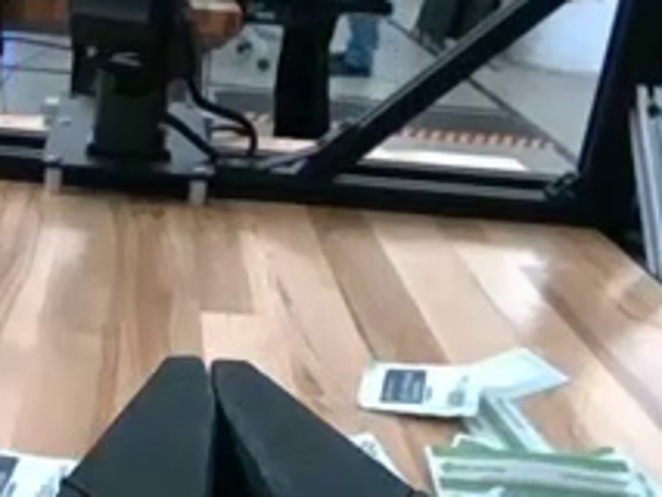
**Could you estimate how far the point at (x=212, y=128) is from the camera (metres)? Number only.**
0.807

**How much further from the camera does the point at (x=147, y=69) appear to be than the point at (x=194, y=321) (metres)? Number only.**
0.163

**How far does the camera sit from the point at (x=362, y=212) (metres)? Number only.**
0.765

